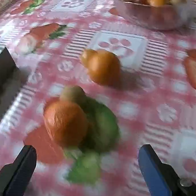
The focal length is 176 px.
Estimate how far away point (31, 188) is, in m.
0.136
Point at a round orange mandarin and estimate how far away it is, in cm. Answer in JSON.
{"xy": [66, 122], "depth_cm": 13.2}
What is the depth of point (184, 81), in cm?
16.7
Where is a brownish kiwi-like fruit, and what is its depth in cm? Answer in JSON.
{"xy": [73, 93], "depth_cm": 16.2}
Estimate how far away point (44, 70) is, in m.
0.213
